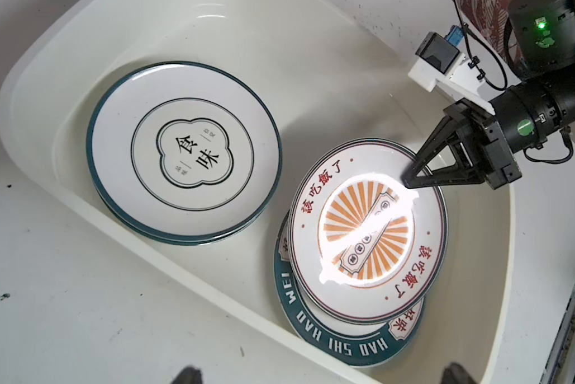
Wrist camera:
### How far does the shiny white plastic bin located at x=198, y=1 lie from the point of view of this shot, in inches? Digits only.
17.4

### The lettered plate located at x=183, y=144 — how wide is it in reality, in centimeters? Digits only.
17.9

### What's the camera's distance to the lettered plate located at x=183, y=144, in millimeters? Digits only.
377

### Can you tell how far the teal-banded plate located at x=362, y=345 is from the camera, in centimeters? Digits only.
37.8

